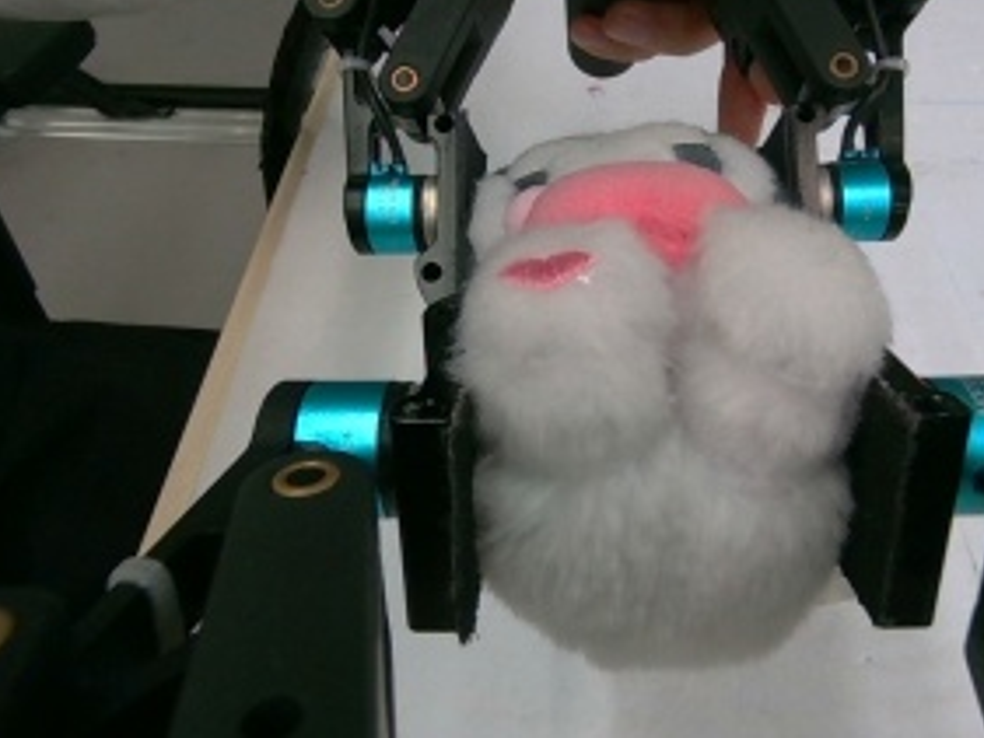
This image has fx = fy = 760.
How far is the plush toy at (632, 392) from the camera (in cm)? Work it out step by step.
Real span ≈ 4.4 cm
Edges: (451, 364), (852, 427)
Span in pixels = √((852 - 451)² + (427 - 364)²) = 406 px
Depth = focal length · real span / span in pixels = 760 · 4.4 / 406 = 8.2 cm
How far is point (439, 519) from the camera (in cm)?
7.7
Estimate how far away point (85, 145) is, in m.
1.505
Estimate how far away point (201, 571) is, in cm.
7.0
